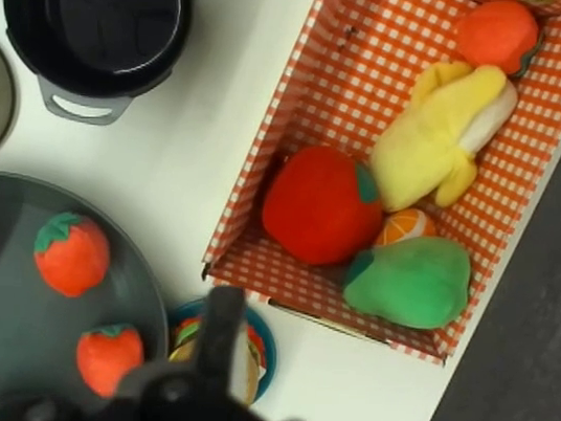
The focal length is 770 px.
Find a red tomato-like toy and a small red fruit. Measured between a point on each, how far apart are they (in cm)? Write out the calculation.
Red tomato-like toy: at (315, 203), depth ≈ 50.5 cm
Small red fruit: at (497, 34), depth ≈ 51.5 cm
Gap across the image ≈ 16.7 cm
Depth gap = 51.5 − 50.5 = 1.0 cm
Distance = √(gap across the image² + depth gap²) = √(16.7² + 1.0²) = 16.7 cm
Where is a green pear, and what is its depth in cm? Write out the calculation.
Pixel: (417, 282)
Edges: (345, 273), (469, 288)
Apparent size = √((469 − 345)² + (288 − 273)²) = 125 px
Physical size ≈ 8.2 cm
Depth = focal length × physical size / apparent size = 770 × 8.2 / 125 = 50.5 cm
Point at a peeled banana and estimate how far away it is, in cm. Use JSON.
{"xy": [427, 143], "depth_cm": 52.2}
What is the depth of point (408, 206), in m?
0.592
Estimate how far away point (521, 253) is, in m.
1.452
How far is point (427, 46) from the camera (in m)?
0.559
